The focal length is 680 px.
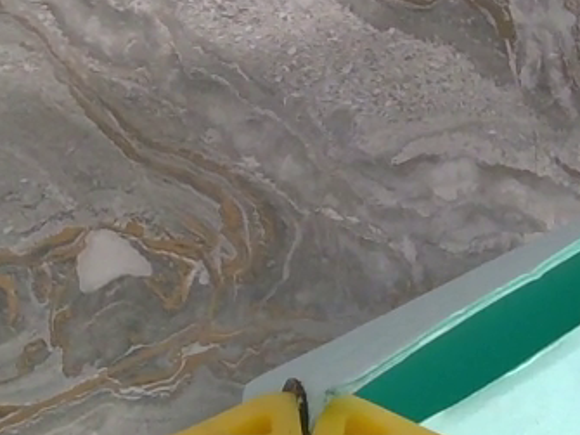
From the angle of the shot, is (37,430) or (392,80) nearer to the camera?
(37,430)

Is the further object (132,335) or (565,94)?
(565,94)

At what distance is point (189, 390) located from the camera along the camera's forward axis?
0.669ft

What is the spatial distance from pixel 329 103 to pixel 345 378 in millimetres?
170

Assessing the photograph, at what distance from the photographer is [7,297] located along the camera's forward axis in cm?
19.2

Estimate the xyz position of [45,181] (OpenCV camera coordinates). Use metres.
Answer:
(-0.073, -0.011, 0.204)

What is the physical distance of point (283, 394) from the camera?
0.293 ft

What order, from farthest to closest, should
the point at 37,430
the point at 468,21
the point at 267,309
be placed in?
1. the point at 468,21
2. the point at 267,309
3. the point at 37,430

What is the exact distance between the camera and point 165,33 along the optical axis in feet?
0.759

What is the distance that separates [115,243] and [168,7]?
0.086 metres

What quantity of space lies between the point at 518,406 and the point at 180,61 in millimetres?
155

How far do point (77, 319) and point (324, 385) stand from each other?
12.6cm

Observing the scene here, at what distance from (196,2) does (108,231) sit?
0.295 feet

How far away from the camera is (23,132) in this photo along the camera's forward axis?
0.205 metres

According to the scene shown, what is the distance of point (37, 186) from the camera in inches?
7.96

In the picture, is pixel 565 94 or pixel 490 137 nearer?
pixel 490 137

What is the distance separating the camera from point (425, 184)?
0.840ft

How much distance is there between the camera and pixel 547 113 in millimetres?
291

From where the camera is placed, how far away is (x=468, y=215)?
26.0 cm

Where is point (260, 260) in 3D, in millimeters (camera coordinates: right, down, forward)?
(-10, 14, 223)

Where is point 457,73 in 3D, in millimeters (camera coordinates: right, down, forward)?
(69, -59, 277)

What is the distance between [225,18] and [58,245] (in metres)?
0.101

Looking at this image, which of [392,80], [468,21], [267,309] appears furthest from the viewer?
[468,21]
